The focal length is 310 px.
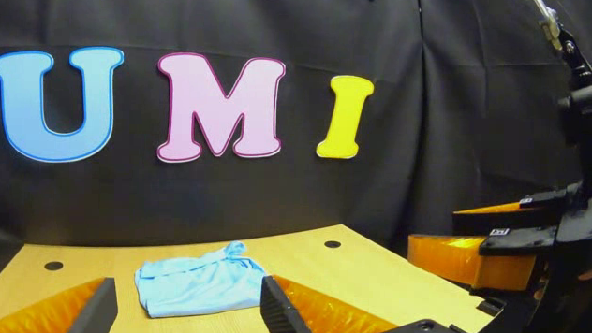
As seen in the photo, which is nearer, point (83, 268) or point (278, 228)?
point (83, 268)

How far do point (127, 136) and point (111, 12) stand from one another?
366 millimetres

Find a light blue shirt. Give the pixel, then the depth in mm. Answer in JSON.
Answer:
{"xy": [199, 284], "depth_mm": 627}

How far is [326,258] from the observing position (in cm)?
83.3

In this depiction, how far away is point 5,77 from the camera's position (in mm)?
427

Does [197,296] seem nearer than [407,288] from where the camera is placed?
Yes

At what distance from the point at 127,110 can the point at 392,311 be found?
80.8cm

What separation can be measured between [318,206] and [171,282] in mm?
558

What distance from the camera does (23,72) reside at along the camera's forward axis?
45.4 cm

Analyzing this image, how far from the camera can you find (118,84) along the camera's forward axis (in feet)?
1.963

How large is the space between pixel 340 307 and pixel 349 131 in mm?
917

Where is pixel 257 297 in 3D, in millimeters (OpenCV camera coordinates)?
(-63, 322, 599)

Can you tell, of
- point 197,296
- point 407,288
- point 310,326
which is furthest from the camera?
point 407,288

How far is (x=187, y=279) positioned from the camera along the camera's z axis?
0.646 meters

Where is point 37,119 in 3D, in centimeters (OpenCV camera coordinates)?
(-57.7, -12.0, 49.9)

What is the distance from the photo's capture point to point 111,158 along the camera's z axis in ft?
2.075

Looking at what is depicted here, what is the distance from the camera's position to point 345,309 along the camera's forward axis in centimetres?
11.7

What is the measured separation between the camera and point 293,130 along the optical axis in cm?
89.4
